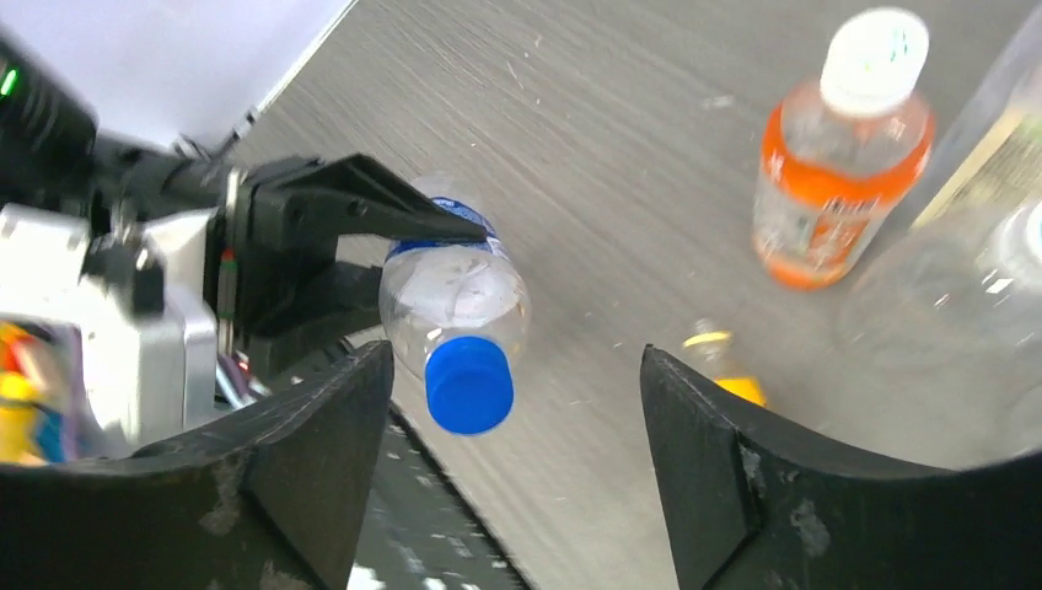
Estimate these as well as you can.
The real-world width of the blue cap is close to 29 mm.
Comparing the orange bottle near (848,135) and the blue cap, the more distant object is the orange bottle.
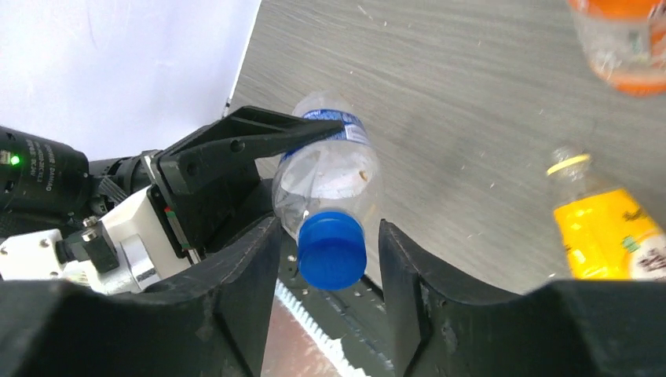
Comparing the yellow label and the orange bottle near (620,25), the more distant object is the yellow label.
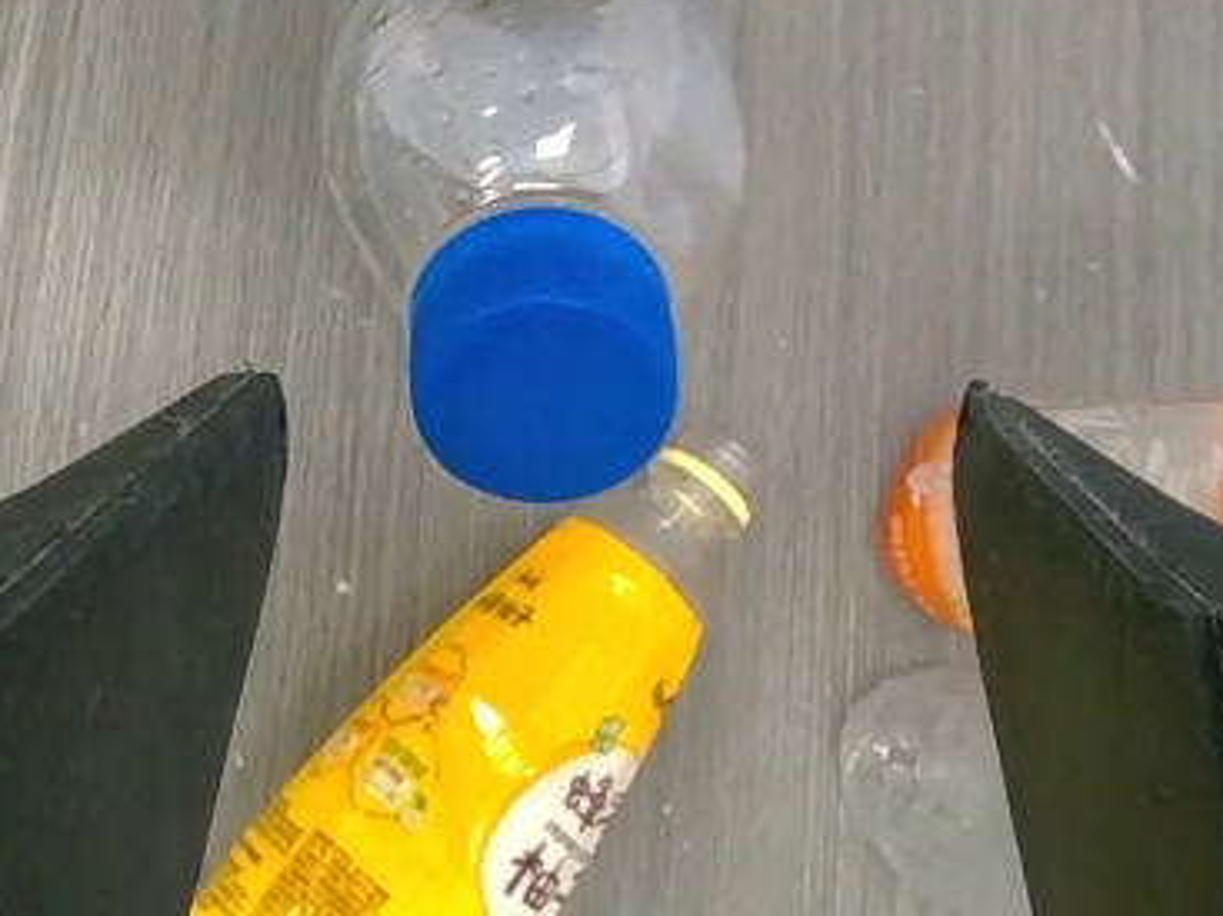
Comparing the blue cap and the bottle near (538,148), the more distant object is the bottle.
